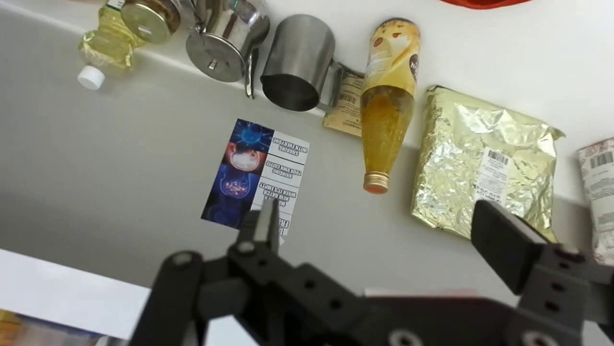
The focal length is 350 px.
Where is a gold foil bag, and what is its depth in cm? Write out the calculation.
Location: (456, 153)
Edges: (419, 157), (554, 176)
Span in the image = √((554 − 419)² + (176 − 157)²) = 136 px
Real span ≈ 24.9 cm
Distance from the camera = focal length × real span / span in the image = 350 × 24.9 / 136 = 64.1 cm
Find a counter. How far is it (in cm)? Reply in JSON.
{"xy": [479, 62], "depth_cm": 56.6}
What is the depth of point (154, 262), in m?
0.468
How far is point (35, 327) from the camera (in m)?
0.303
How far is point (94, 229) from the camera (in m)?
0.462
